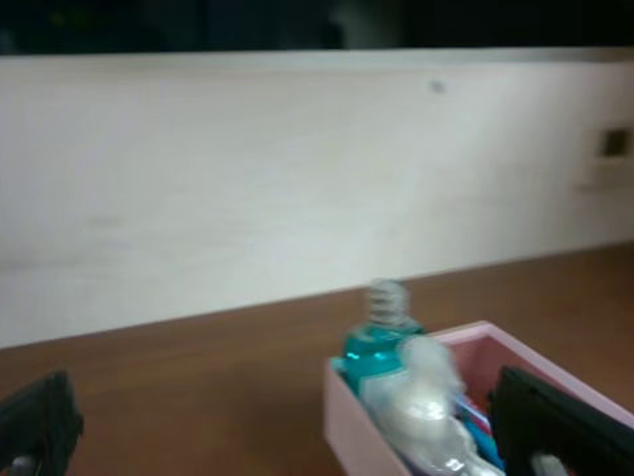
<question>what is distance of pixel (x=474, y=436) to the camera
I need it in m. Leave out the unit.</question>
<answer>0.409</answer>
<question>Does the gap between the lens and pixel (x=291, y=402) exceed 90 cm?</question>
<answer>No</answer>
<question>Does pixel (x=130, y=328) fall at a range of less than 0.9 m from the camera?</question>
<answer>Yes</answer>
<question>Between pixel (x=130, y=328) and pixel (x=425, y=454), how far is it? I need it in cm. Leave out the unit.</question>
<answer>48.8</answer>
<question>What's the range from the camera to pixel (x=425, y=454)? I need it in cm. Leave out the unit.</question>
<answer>29.6</answer>
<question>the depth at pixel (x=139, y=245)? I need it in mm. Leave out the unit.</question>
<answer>603</answer>
